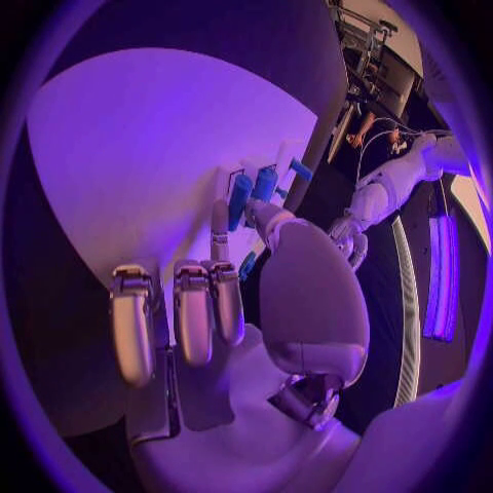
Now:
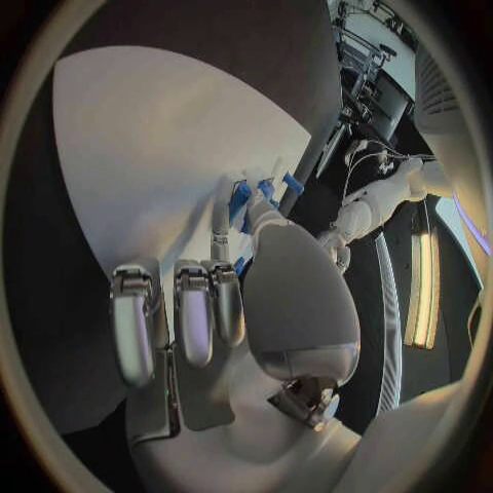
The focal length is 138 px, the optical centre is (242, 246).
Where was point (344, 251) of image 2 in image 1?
[360, 238]
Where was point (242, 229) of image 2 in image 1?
[246, 224]
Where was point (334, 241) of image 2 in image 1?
[349, 229]
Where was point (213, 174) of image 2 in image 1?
[206, 167]
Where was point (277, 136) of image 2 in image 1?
[278, 119]
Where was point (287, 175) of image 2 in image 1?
[293, 161]
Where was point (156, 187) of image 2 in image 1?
[143, 190]
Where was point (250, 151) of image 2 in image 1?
[247, 138]
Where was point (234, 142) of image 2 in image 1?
[226, 130]
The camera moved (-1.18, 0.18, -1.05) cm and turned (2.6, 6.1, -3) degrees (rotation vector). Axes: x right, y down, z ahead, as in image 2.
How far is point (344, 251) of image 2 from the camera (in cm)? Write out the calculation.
Match in image 1: (360, 238)
Lens distortion: too large to triangulate
Estimated depth ≈ 33.2 cm
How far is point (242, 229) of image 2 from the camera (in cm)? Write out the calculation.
Match in image 1: (246, 224)
Lens distortion: too large to triangulate
Estimated depth ≈ 17.9 cm
